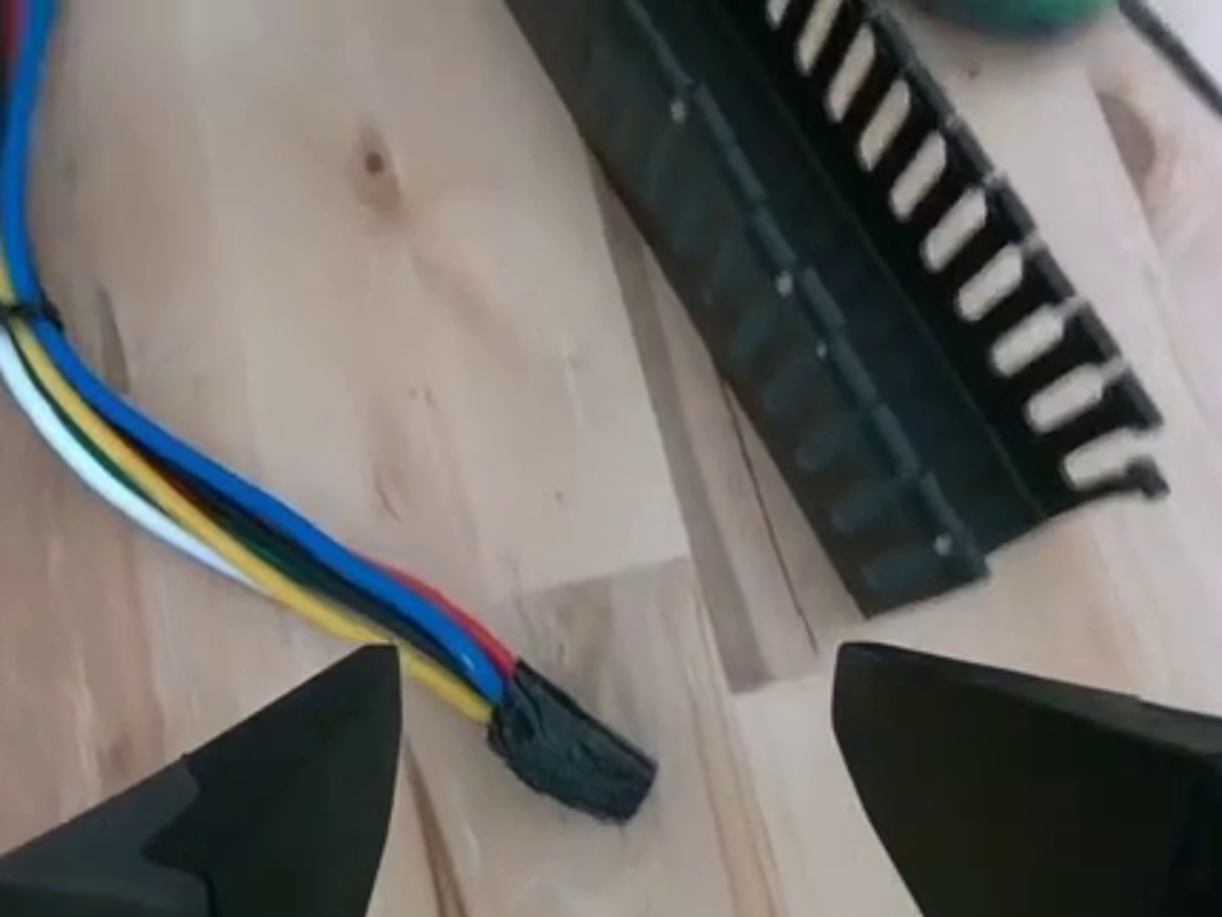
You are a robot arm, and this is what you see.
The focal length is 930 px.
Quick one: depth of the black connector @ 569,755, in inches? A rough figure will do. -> 7 in
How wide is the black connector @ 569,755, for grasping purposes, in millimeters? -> 19 mm
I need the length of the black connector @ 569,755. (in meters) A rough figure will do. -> 0.04 m
